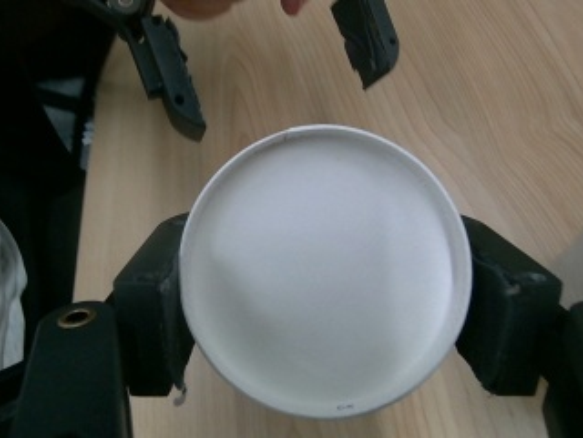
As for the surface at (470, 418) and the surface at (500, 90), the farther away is the surface at (500, 90).
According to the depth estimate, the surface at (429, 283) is 7.7 cm from the camera.
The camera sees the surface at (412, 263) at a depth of 7.7 cm.
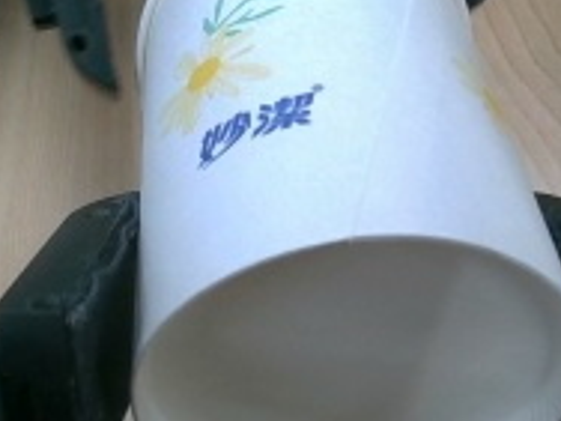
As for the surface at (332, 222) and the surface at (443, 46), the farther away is the surface at (443, 46).
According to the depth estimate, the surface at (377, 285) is 6.6 cm from the camera.
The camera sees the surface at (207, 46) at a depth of 8.8 cm.
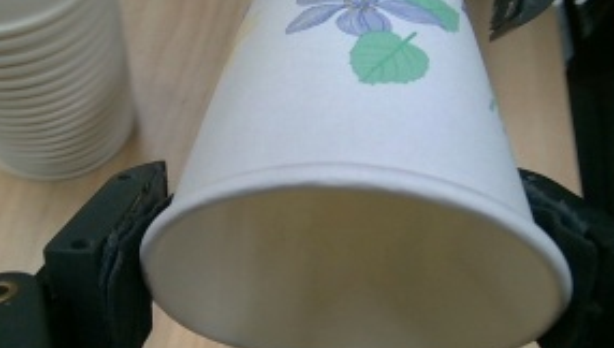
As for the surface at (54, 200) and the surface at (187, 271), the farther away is the surface at (54, 200).
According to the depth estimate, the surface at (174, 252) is 6.4 cm from the camera.
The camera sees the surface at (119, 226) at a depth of 6.9 cm.
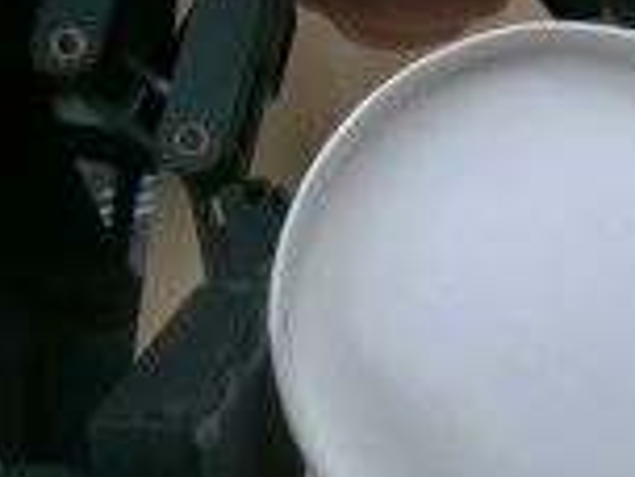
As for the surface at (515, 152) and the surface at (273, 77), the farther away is the surface at (273, 77).
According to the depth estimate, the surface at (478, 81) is 8.5 cm from the camera.
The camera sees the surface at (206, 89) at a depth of 13.7 cm.
